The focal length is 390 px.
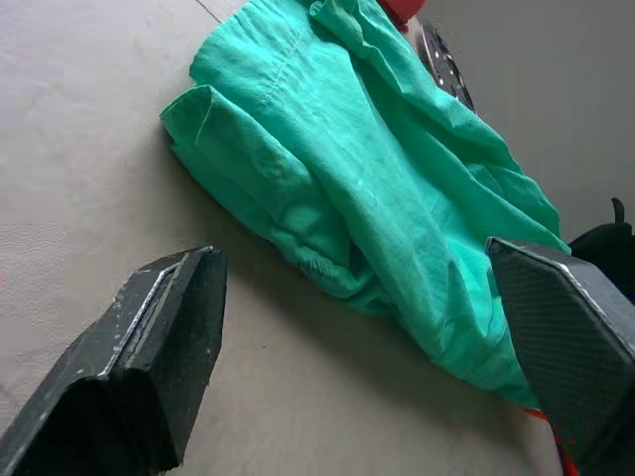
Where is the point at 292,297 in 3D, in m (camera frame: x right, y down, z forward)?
(-0.009, 0.022, 0.138)

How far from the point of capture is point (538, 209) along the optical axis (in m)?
0.282

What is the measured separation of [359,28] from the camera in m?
0.228

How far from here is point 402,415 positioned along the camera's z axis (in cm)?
16.2

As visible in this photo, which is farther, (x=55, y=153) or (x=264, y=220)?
(x=264, y=220)

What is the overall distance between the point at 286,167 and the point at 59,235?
65 mm

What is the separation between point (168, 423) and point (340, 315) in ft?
0.318

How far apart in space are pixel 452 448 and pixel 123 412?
172 mm

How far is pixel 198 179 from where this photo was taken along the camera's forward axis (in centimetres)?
12.5

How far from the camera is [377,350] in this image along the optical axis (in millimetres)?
164

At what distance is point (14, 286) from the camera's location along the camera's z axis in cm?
7.9

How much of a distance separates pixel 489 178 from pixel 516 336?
8.84 inches

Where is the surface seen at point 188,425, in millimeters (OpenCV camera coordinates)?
(-24, 36, 72)

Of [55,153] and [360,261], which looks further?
[360,261]

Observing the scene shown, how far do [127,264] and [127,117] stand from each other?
4.8 cm

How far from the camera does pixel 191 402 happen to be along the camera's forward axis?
7.4 cm

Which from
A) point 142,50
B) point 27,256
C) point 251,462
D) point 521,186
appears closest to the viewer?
point 27,256

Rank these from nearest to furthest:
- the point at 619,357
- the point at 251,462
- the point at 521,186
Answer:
the point at 619,357, the point at 251,462, the point at 521,186

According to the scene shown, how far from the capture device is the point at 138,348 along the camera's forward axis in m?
0.060

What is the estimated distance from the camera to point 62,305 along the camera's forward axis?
8.3 centimetres

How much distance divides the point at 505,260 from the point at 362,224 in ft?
0.183

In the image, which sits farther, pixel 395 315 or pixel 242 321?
pixel 395 315

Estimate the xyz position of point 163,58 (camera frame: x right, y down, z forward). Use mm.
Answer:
(-56, -64, 138)
